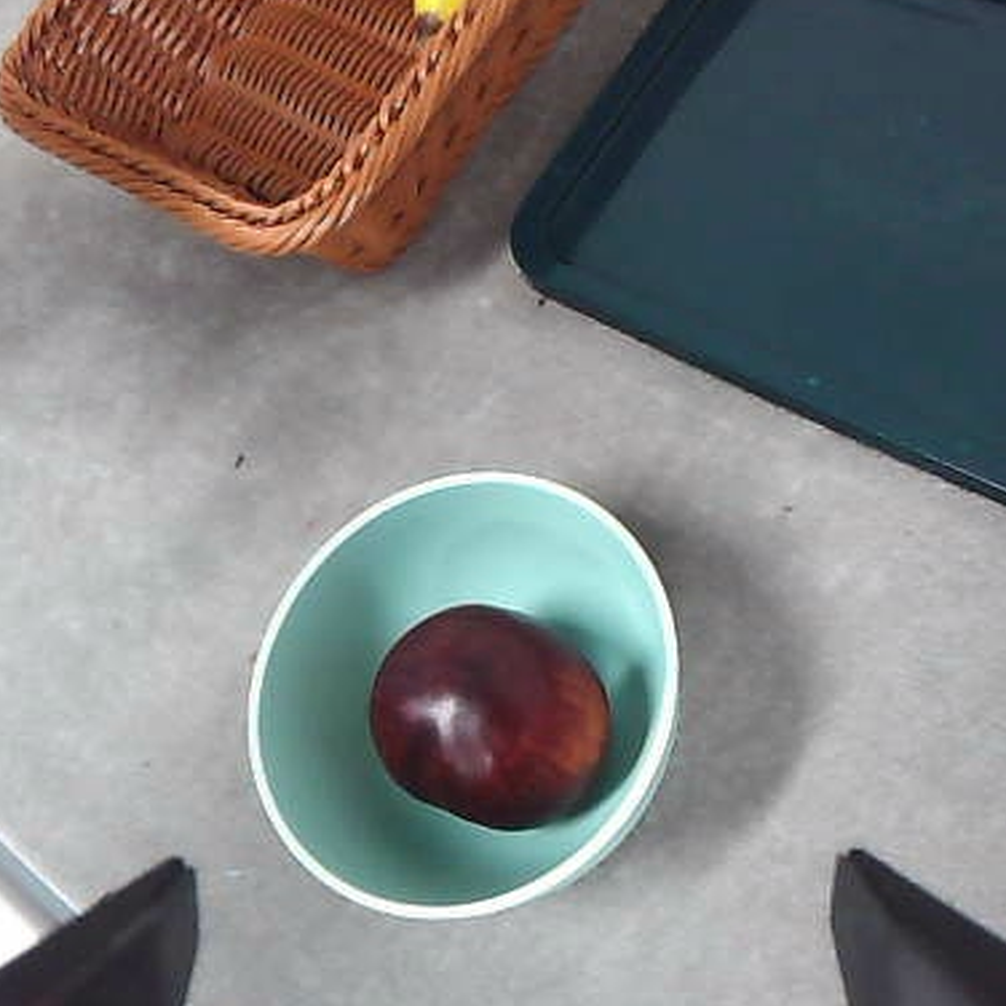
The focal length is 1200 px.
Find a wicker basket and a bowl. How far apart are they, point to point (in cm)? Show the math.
Wicker basket: pixel (266, 103), depth ~ 48.5 cm
Bowl: pixel (327, 667), depth ~ 36.0 cm
Gap across the image ~ 22.4 cm
Depth gap = 48.5 - 36.0 = 12.5 cm
Straight-line distance = sqrt(gap across the image**2 + depth gap**2) = sqrt(22.4**2 + 12.5**2) = 25.7 cm
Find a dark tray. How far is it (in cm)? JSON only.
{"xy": [975, 234], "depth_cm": 36.3}
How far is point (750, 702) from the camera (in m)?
0.341
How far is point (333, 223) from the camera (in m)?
0.380
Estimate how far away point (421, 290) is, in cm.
43.4
